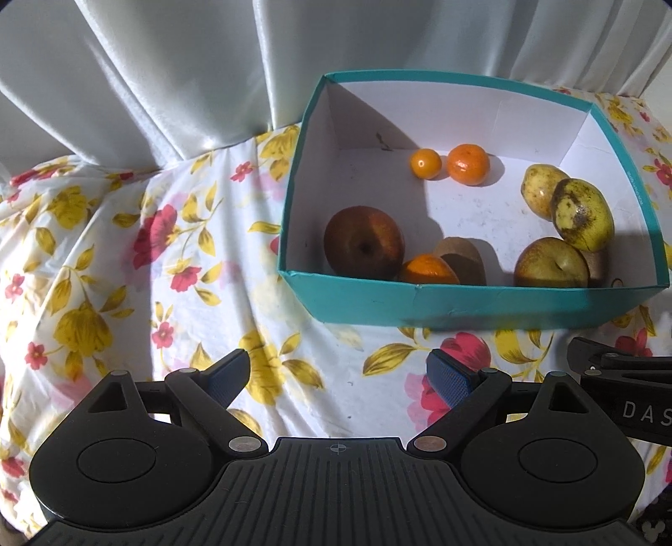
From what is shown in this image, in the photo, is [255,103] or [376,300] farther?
[255,103]

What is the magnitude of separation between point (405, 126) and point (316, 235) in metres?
0.156

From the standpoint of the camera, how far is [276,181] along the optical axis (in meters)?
0.339

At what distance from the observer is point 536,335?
23.8cm

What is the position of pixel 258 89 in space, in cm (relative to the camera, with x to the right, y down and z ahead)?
(-9.0, -21.9, 31.1)

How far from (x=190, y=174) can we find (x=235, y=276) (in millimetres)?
180

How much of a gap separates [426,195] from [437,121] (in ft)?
0.267

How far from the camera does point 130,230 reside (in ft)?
1.118

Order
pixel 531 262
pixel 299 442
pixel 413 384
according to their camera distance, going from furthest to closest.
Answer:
pixel 413 384 > pixel 531 262 > pixel 299 442

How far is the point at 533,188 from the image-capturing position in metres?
0.246

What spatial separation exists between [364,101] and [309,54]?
0.287ft

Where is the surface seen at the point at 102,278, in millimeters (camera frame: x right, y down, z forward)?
(-276, 2, 296)

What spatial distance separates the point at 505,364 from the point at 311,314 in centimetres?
17.2

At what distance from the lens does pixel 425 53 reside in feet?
1.018

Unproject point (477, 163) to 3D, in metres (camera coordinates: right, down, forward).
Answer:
(0.139, -0.113, 0.274)

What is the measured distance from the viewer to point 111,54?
0.617ft

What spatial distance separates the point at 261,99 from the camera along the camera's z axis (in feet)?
1.078

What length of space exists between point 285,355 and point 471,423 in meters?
0.212

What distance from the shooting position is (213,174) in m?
0.363

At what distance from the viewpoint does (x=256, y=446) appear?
0.061 meters

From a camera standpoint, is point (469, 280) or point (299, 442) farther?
point (469, 280)

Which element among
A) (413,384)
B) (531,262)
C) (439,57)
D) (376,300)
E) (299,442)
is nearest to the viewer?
(299,442)

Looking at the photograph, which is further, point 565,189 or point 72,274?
point 72,274
